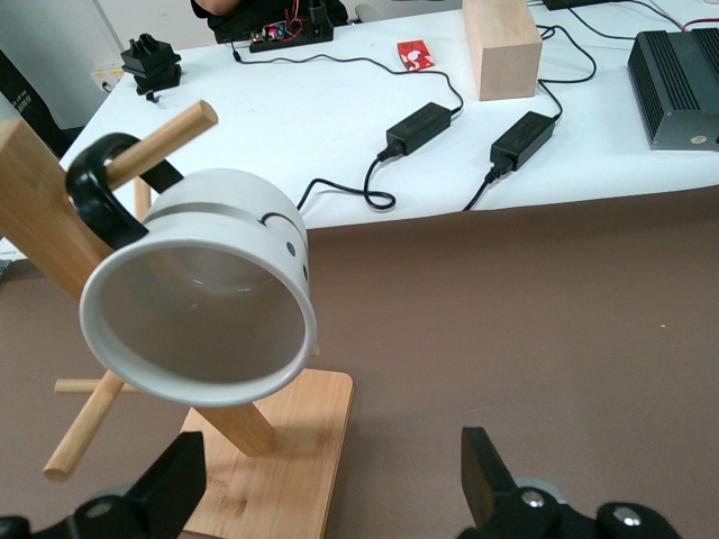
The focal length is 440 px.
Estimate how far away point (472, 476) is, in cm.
13.3
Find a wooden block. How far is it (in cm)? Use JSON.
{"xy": [502, 45], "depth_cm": 68.5}
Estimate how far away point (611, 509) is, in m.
0.099
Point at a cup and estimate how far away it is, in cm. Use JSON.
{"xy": [208, 303], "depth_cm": 23.1}
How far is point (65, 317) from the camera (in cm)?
54.7
